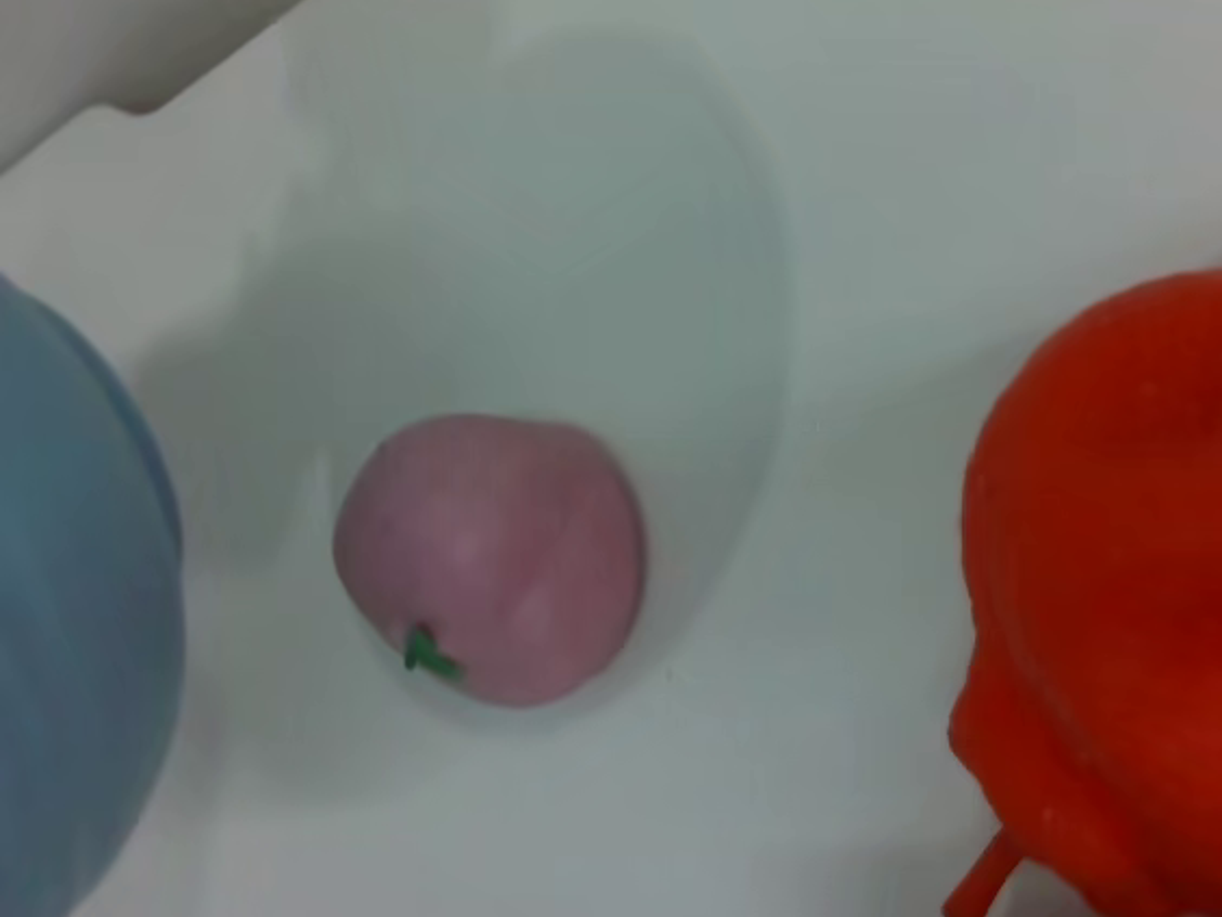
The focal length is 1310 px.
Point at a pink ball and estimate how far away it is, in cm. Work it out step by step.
Location: (488, 545)
Edge pixels: (334, 541), (641, 577)
Size in the image = √((641 − 334)² + (577 − 541)²) = 309 px
Real size ≈ 6.3 cm
Depth = focal length × real size / size in the image = 1310 × 6.3 / 309 = 26.7 cm
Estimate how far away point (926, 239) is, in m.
0.24
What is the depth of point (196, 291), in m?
0.42
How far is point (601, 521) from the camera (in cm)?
26.4
